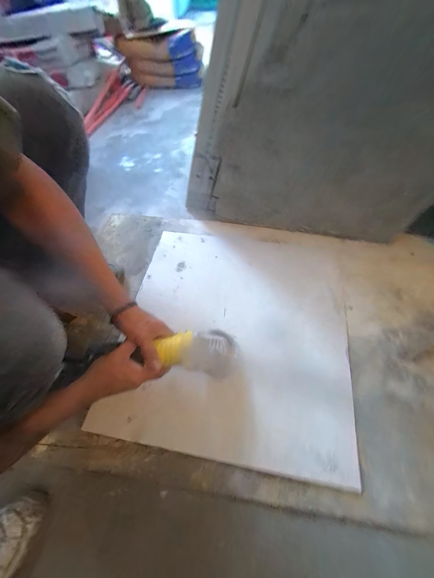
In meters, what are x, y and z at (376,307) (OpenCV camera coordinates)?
(0.444, 0.051, 0.536)

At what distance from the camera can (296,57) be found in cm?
39.0

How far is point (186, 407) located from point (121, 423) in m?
0.139

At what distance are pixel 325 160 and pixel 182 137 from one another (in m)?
1.107

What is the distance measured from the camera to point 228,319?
0.535m

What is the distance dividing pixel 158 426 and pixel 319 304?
49.8 centimetres

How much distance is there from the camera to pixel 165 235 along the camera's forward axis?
2.259ft

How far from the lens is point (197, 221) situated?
0.735 metres

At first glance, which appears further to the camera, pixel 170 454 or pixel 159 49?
pixel 159 49

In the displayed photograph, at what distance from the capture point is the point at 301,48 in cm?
36.4

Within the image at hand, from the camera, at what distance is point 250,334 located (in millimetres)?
518

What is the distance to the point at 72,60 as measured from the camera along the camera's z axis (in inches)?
42.54

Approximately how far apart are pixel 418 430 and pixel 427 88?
2.061 feet

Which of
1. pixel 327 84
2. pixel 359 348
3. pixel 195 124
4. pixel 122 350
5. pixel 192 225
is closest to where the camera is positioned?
pixel 122 350

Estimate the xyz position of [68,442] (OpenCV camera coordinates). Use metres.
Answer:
(-0.315, 0.326, 0.408)

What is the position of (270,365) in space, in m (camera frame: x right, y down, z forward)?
(0.136, 0.194, 0.484)

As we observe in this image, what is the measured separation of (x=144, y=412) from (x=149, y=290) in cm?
31.4

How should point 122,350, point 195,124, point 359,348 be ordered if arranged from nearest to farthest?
1. point 122,350
2. point 359,348
3. point 195,124

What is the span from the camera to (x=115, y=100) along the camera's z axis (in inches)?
51.05

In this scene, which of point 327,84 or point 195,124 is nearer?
point 327,84

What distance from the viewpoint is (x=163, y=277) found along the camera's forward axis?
0.601 m

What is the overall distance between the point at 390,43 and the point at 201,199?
0.599m

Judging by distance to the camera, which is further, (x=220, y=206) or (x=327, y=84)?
(x=220, y=206)
